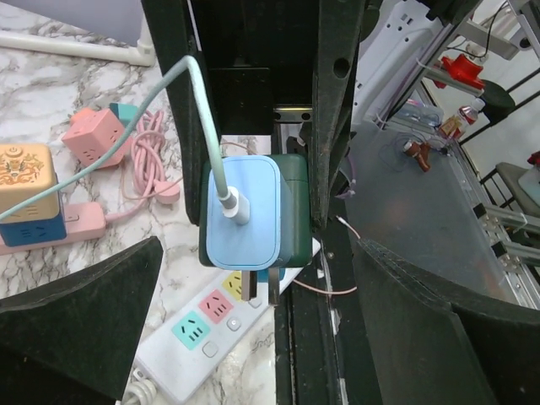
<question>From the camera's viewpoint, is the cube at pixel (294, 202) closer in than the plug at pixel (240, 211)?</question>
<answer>no</answer>
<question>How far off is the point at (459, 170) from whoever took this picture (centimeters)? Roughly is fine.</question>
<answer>91 cm</answer>
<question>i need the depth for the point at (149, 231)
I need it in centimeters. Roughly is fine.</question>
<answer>47 cm</answer>
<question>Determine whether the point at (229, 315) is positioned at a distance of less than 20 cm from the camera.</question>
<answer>no</answer>
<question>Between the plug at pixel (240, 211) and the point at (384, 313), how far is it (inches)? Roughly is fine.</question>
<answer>2 in</answer>
